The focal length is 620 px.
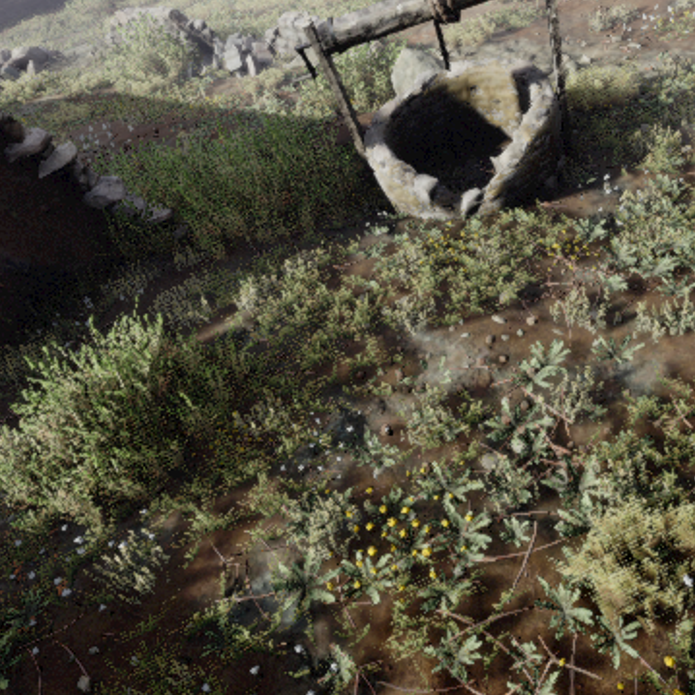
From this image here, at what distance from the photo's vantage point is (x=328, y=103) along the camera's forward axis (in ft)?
29.7

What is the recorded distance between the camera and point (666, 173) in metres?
5.81

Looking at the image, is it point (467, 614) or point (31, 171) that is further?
point (31, 171)

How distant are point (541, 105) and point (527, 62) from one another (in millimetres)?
832

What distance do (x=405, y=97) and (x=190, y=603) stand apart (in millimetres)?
5517

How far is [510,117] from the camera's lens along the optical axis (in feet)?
22.8

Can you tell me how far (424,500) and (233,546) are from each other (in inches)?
49.4

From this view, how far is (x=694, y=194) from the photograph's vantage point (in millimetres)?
5375

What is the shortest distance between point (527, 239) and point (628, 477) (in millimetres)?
2823

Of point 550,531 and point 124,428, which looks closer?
point 550,531

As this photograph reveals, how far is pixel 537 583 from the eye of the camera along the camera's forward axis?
10.6 feet

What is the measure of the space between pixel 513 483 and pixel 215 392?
2.39 meters

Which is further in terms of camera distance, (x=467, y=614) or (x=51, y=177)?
(x=51, y=177)

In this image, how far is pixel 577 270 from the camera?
522cm

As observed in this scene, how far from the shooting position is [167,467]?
4660mm

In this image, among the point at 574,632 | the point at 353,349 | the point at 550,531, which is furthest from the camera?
the point at 353,349

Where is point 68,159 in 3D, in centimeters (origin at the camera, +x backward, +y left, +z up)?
(-653, 259, 175)

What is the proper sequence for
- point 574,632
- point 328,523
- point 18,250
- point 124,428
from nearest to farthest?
point 574,632 → point 328,523 → point 124,428 → point 18,250

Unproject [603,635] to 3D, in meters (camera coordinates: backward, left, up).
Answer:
(-2.88, -1.30, -1.46)

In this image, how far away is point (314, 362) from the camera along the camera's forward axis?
201 inches

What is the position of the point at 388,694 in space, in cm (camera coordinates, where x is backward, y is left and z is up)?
(-302, -21, -178)

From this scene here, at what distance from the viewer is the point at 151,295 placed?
6550 mm

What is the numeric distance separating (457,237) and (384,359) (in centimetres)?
171
